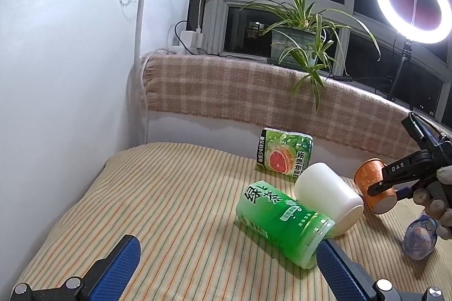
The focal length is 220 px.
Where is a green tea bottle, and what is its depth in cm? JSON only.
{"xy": [296, 228], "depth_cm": 21.5}
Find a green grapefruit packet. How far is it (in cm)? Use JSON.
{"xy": [282, 151], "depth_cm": 36.7}
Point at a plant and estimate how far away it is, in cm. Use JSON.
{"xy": [294, 15], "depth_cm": 42.6}
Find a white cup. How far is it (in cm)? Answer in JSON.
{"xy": [321, 191], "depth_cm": 27.8}
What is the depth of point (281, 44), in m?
0.46
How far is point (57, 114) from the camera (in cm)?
24.7
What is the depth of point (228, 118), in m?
0.47
